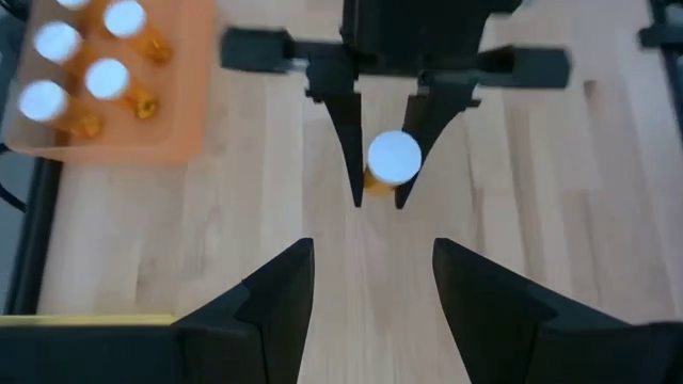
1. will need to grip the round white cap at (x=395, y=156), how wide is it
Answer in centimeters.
Roughly 2.6 cm.
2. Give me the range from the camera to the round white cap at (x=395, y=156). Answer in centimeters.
The depth is 16.9 cm.
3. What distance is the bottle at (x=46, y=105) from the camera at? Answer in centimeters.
36.4 cm from the camera.
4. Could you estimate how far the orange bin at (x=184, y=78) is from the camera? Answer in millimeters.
372 mm or so.
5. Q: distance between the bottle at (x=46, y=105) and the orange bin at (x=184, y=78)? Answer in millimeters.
Just about 147 mm.
